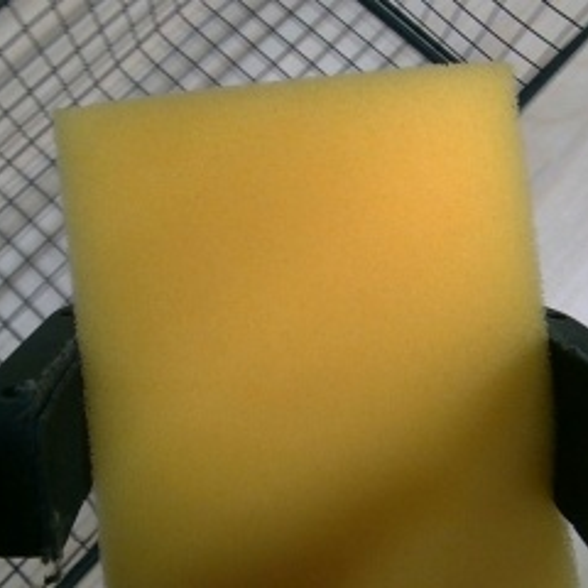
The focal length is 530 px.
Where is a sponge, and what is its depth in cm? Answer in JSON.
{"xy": [309, 300], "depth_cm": 6.9}
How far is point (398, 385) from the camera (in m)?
0.070
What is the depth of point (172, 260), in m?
0.068
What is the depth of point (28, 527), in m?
0.066
